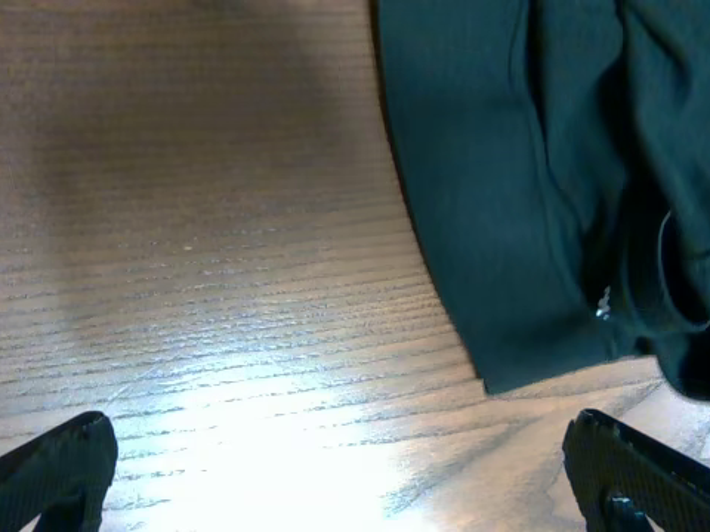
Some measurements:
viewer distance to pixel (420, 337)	20.1 cm
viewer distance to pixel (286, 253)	18.1 cm
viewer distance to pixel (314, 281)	18.5 cm
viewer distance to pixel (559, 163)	21.1 cm
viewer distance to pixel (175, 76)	16.5 cm
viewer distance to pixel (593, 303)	21.8 cm
